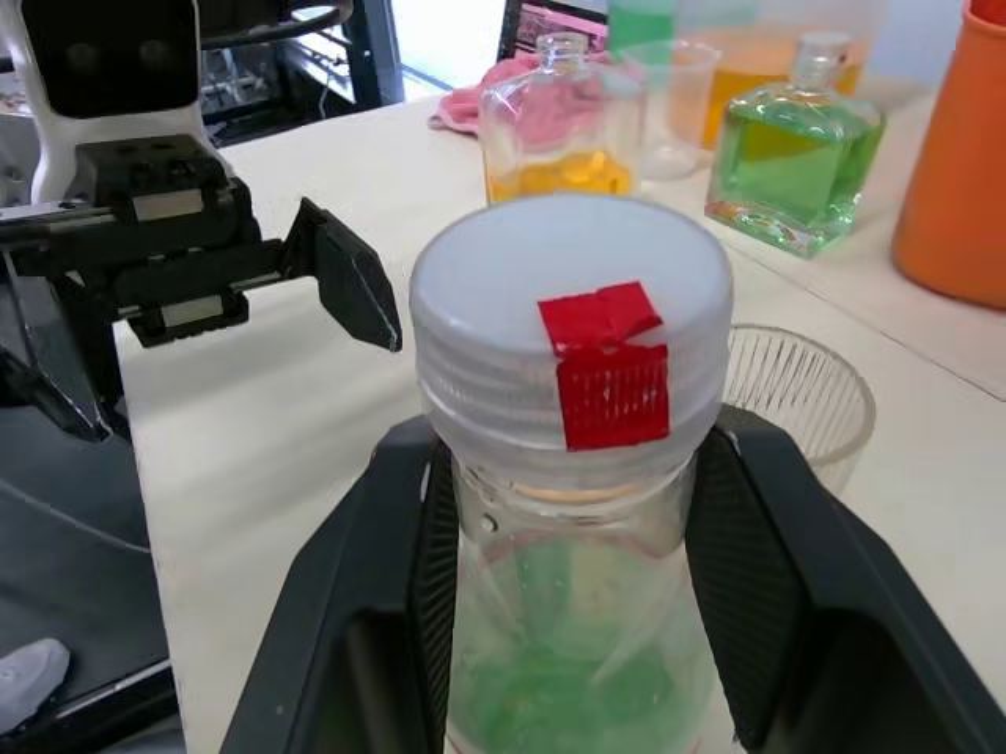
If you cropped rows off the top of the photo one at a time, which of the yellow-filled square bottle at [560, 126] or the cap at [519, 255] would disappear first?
the yellow-filled square bottle

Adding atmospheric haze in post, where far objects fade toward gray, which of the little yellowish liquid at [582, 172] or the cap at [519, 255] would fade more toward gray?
the little yellowish liquid

